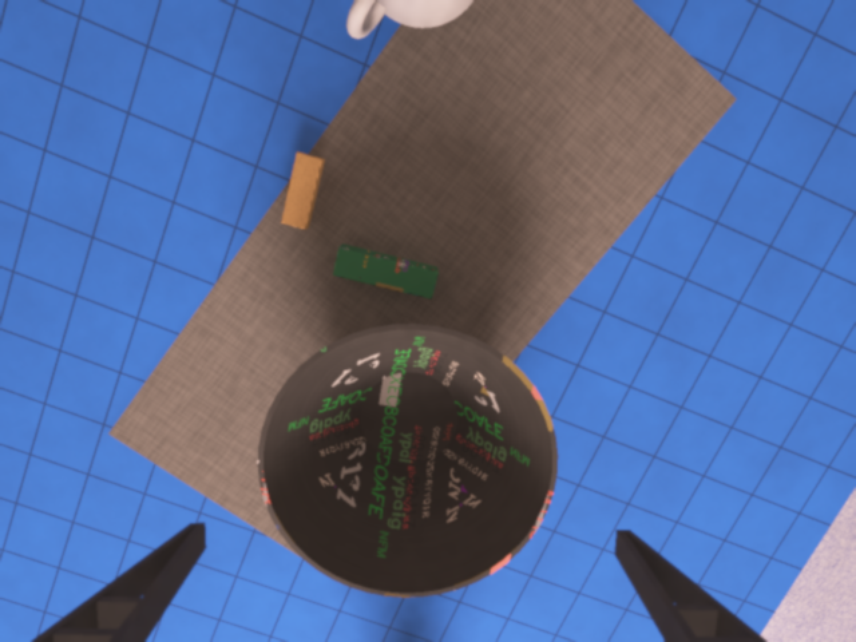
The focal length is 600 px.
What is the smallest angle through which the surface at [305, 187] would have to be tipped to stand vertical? ~90°
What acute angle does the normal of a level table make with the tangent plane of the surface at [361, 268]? ~90°
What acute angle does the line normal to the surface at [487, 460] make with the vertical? ~53°
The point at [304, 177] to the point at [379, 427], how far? ~8.3 in
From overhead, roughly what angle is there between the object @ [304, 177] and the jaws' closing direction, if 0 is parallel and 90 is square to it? ~76°
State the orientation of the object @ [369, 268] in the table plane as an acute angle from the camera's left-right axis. ~14°
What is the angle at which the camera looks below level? ~76°
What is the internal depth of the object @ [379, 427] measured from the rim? ~3.5 in
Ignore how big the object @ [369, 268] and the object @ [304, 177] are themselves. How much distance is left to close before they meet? ~1.1 in
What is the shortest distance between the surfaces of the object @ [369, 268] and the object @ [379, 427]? ~1.4 in
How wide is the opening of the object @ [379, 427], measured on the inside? ~7.9 in
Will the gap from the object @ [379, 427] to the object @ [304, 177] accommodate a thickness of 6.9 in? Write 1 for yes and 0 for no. 0
